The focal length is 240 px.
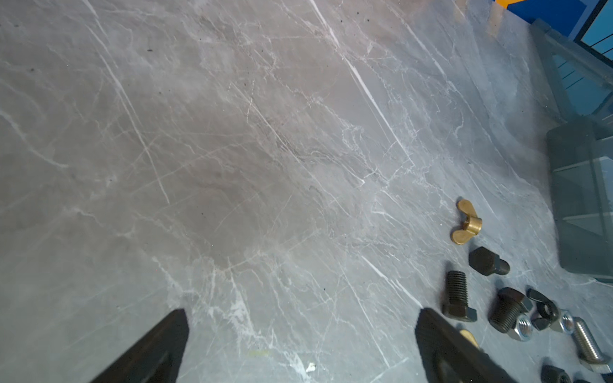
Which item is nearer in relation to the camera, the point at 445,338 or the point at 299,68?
the point at 445,338

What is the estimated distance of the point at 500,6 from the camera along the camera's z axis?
40.2 cm

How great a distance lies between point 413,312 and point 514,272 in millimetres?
153

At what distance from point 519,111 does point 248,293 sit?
1.429ft

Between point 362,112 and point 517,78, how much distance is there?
0.31 metres

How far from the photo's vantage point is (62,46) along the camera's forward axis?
168mm

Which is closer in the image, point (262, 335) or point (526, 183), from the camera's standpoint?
point (262, 335)

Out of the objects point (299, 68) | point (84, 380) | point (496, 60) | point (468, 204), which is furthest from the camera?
point (496, 60)

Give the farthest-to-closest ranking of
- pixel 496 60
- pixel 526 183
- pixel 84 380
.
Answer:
pixel 496 60
pixel 526 183
pixel 84 380

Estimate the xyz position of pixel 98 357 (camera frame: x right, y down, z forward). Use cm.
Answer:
(-12.4, 9.3, 14.3)

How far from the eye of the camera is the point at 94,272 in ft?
0.49

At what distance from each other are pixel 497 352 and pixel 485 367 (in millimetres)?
252

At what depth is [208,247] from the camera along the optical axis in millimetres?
175

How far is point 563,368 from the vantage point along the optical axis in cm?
27.4

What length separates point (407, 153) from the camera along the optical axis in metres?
0.26

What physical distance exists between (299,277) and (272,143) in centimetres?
10.8

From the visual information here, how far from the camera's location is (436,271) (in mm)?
241

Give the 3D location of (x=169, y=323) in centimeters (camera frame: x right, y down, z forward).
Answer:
(-4.7, 4.3, 8.3)

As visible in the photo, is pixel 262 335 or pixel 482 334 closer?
pixel 262 335

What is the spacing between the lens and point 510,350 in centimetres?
25.3

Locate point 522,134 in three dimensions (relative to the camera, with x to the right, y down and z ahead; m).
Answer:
(0.308, -0.077, 0.343)

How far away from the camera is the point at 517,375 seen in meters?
0.25

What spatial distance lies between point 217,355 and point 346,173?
0.555 ft
